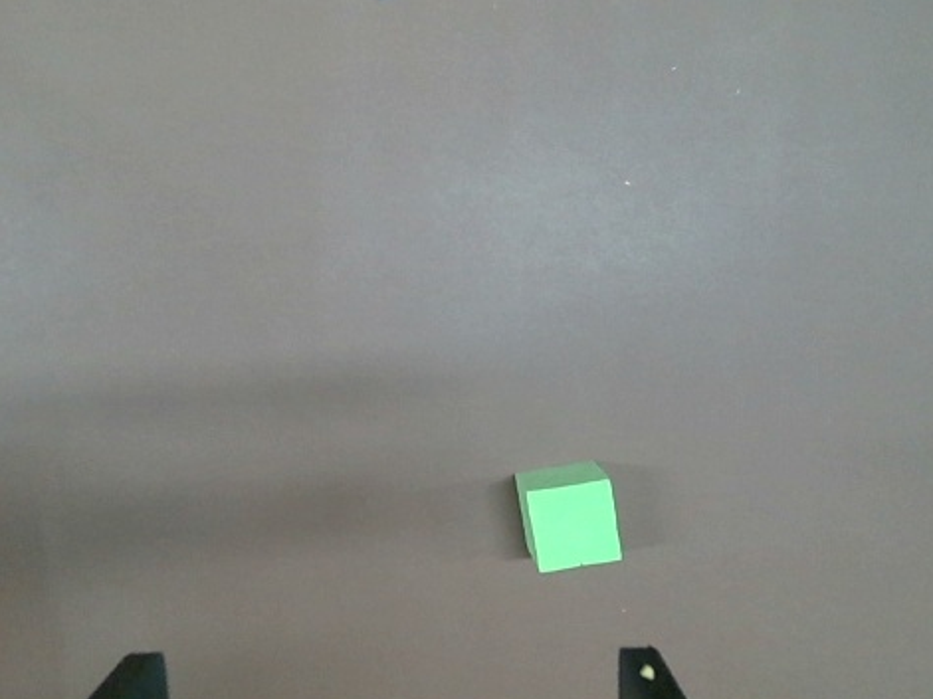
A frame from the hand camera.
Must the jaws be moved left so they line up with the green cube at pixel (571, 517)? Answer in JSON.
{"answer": false}
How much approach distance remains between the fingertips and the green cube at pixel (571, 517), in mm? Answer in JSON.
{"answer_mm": 360}
